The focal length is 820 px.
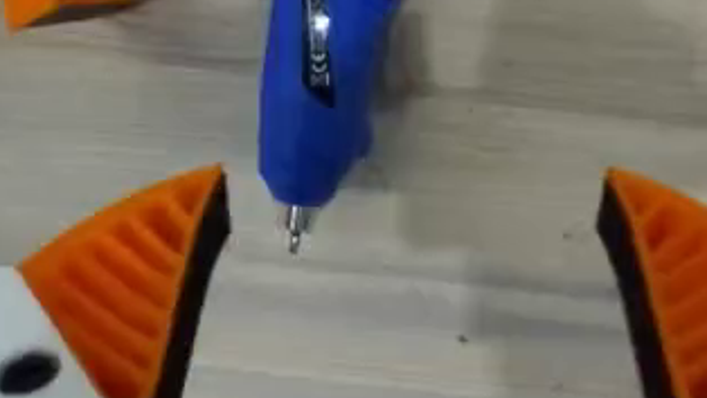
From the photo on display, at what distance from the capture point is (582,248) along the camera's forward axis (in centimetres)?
38.9

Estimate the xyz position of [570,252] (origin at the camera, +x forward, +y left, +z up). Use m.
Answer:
(0.390, -0.103, -0.026)

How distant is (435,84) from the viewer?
0.371m

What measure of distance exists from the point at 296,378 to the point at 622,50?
0.221 meters

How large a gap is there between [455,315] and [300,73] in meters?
0.147

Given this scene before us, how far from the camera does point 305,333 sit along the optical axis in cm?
40.8

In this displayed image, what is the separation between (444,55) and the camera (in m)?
0.368

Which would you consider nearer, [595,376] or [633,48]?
[633,48]

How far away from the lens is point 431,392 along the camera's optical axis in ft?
1.354

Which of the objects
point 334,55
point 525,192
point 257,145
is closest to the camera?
point 334,55

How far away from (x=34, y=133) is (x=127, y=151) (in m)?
0.043

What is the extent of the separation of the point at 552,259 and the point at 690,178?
74 millimetres

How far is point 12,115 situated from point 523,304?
10.06 inches

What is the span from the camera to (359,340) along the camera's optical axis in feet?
1.337

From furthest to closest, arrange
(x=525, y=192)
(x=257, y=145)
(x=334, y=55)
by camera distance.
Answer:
(x=525, y=192) → (x=257, y=145) → (x=334, y=55)

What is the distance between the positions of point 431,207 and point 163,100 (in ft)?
0.438

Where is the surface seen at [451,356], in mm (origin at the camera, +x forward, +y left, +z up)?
(407, -48, -77)

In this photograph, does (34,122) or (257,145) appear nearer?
(257,145)

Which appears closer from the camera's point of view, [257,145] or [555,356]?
[257,145]

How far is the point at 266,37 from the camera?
369mm

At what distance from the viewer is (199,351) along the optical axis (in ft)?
1.355

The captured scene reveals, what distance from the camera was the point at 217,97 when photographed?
378 millimetres

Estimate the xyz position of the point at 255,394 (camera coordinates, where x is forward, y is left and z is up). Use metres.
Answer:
(0.418, 0.048, -0.096)
